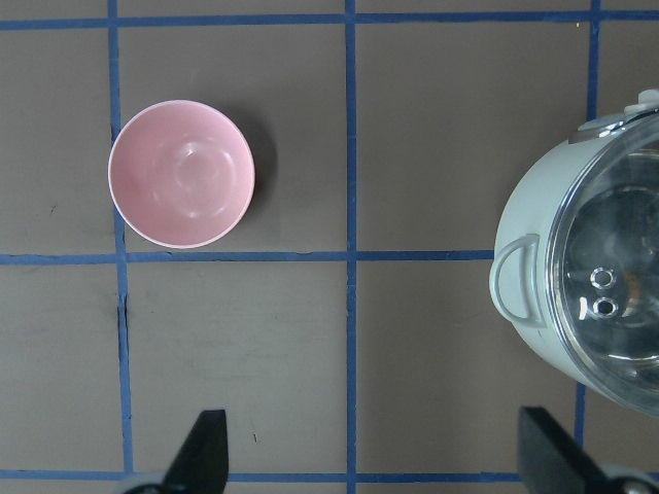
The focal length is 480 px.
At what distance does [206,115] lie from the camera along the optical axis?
0.443m

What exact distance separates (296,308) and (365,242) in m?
0.099

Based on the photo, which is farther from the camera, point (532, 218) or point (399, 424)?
point (399, 424)

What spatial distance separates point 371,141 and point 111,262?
0.297 m

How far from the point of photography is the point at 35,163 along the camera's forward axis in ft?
1.610

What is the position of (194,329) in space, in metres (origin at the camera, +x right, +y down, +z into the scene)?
(-0.147, 0.088, 0.499)

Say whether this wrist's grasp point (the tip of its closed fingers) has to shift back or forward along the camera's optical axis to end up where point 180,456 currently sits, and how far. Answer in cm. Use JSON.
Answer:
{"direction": "back", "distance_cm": 4.3}

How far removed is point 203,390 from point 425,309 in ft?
0.818

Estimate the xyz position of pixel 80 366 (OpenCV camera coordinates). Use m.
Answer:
(-0.269, 0.128, 0.505)

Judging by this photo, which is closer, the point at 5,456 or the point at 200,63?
the point at 200,63

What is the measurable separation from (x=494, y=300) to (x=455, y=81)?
0.232m

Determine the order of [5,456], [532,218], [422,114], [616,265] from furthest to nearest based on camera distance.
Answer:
[5,456]
[422,114]
[616,265]
[532,218]

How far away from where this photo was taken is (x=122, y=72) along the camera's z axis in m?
0.482

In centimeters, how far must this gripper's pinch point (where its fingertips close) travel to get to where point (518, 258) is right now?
26.7

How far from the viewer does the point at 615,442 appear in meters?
0.498

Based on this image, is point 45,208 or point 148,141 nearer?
point 148,141

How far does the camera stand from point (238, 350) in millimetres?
500

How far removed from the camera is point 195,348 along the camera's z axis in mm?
501

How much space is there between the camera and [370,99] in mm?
480

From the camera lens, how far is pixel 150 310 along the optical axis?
499 mm

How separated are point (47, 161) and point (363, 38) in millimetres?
347

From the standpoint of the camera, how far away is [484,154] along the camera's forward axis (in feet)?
1.578

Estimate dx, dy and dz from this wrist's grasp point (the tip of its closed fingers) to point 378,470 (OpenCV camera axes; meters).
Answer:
(0.035, 0.180, 0.345)

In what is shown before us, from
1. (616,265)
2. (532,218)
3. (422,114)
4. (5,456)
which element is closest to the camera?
(532,218)

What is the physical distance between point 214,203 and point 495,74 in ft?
1.019

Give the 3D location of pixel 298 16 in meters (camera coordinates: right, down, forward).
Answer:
(-0.036, -0.229, 0.476)

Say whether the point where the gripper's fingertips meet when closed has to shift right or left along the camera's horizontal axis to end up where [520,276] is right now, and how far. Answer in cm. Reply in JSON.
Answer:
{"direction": "right", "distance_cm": 13.9}
